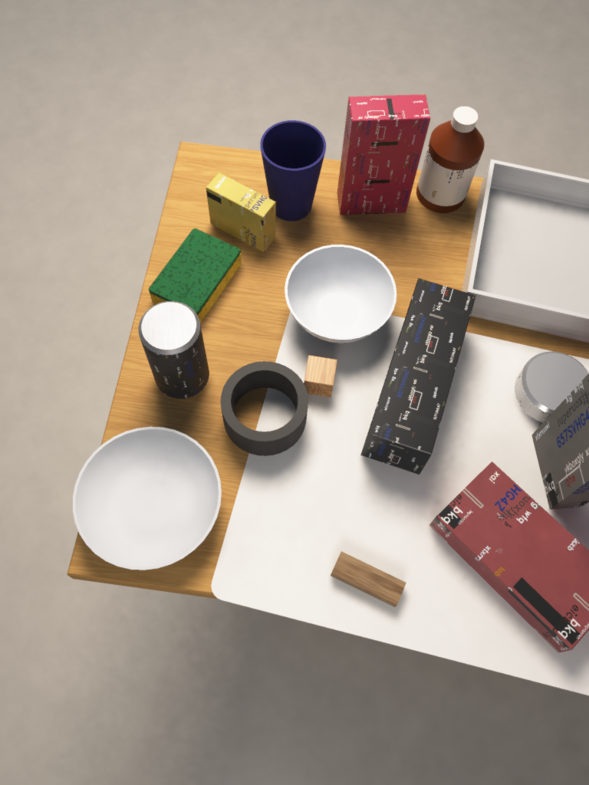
### Could you estimate how far the box near x=521, y=555 is from the camera? Measure in centimetres.
73.8

### What's the distance to the bowl near x=146, y=498 from the camera position? Measure in centimetres.
78.9

### Let me know the depth of the spot at pixel x=454, y=329. Measure in centimetres.
81.3

### Tell me how far into the scene the block near x=320, y=376 sits, measured from the camera. Measure in centimetres.
82.3

### Looking from the camera, how much further away is the spot at pixel x=453, y=106 than the can near x=547, y=382? Measure in centimetres.
125.2

### Camera distance of the spot at pixel x=44, y=425? Measure in centimetres.
162.5

